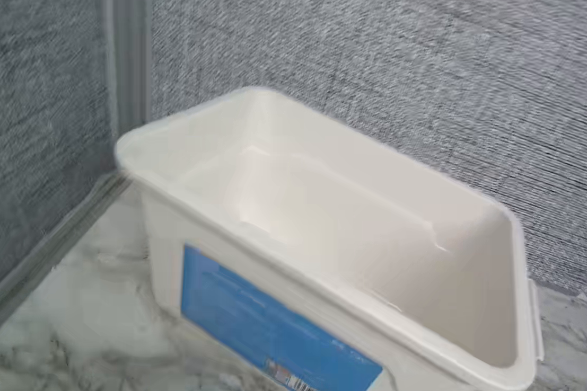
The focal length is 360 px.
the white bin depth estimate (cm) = 48.8
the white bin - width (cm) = 30.7
